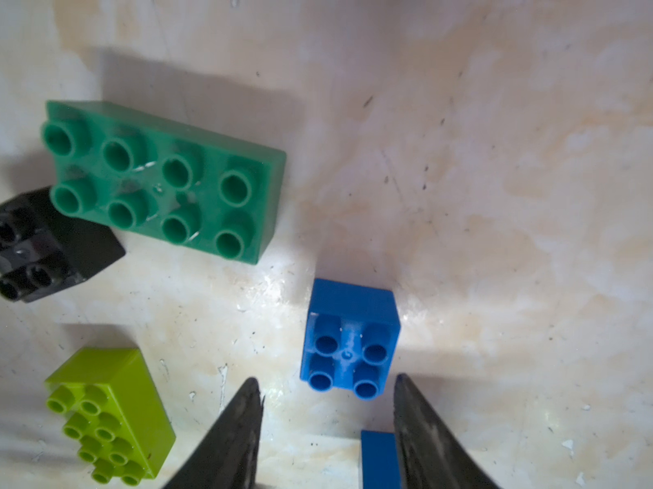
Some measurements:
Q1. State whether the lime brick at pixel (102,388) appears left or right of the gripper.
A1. left

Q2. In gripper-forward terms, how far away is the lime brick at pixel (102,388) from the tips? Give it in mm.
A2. 14

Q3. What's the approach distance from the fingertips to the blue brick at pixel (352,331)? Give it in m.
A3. 0.007

